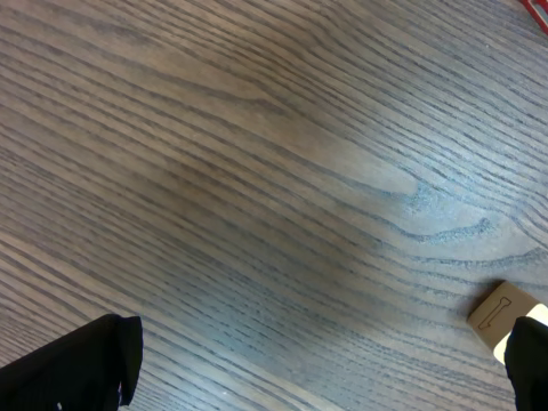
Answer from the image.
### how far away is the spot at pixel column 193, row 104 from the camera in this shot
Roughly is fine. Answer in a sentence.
The distance between the lens and the spot at pixel column 193, row 104 is 177 mm.

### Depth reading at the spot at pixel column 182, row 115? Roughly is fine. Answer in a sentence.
Measured from the camera, the spot at pixel column 182, row 115 is 179 mm away.

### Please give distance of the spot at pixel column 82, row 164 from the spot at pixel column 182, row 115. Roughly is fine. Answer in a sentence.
The vector from the spot at pixel column 82, row 164 to the spot at pixel column 182, row 115 has a length of 55 mm.

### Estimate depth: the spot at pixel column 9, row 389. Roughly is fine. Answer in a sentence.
The depth at the spot at pixel column 9, row 389 is 64 mm.

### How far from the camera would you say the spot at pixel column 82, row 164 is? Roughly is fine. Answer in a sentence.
The spot at pixel column 82, row 164 appears at a camera distance of 188 mm.

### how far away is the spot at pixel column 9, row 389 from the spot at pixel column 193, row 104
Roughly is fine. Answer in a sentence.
The 3D distance between the spot at pixel column 193, row 104 and the spot at pixel column 9, row 389 comes to 137 mm.

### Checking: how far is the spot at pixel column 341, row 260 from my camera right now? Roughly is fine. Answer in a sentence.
Measured from the camera, the spot at pixel column 341, row 260 is 177 mm away.

